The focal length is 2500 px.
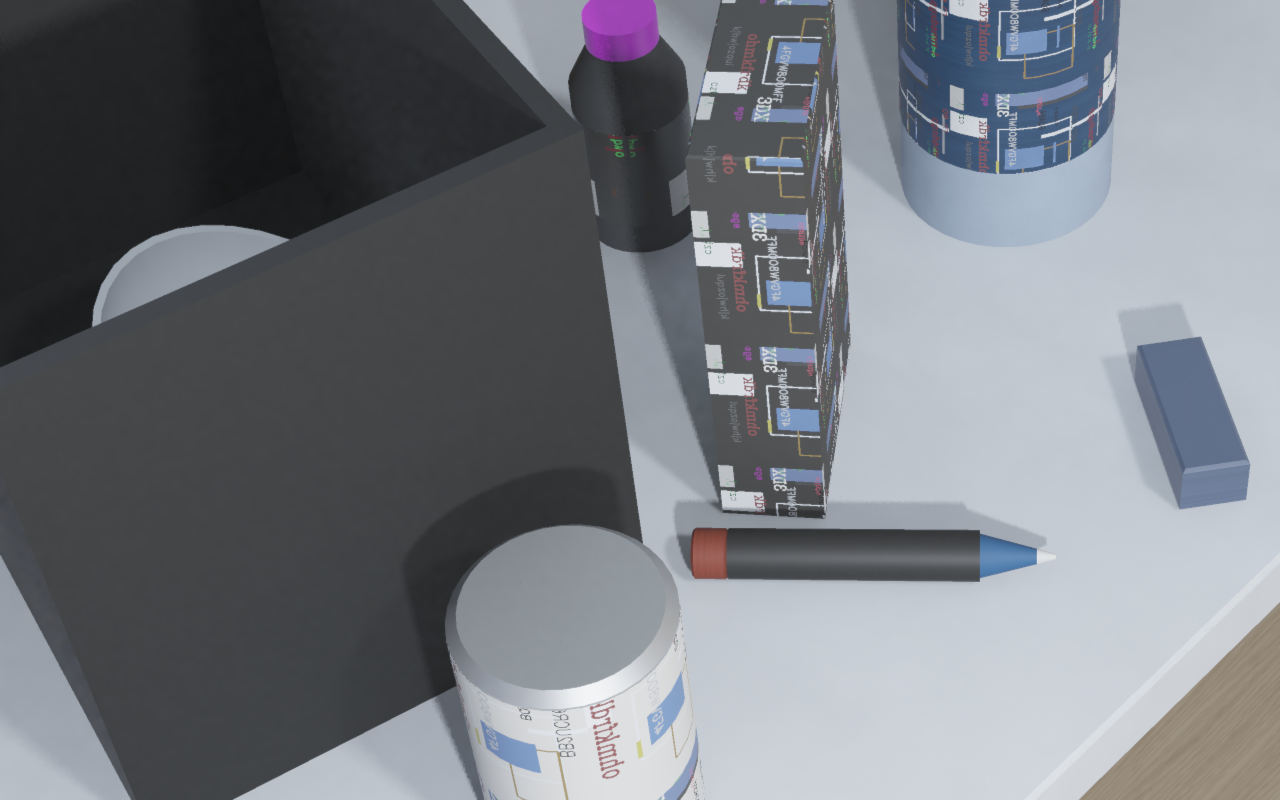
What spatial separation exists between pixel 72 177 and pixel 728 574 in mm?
338

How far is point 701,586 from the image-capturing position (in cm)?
92.3

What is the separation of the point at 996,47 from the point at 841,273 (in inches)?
4.17

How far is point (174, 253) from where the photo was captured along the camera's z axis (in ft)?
3.140

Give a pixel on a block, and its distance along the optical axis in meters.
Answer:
[1191, 423], 0.926 meters

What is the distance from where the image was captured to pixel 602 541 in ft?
2.615

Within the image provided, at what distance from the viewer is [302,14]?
0.984m

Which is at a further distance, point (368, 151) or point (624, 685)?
point (368, 151)

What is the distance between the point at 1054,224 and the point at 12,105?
16.78 inches

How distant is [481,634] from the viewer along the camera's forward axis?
775 mm

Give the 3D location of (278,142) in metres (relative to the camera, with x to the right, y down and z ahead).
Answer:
(-0.157, -0.112, 1.089)

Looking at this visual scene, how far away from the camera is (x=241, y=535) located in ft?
2.620

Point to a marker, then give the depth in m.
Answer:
(855,554), 0.905 m

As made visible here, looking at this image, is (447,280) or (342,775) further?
(342,775)

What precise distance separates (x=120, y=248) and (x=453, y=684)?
29.2cm

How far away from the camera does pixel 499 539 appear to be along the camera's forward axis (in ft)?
2.837

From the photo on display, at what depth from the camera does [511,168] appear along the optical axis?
76.2 cm

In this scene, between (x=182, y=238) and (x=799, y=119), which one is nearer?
(x=799, y=119)

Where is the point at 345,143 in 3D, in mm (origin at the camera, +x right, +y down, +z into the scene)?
(-119, -104, 1013)
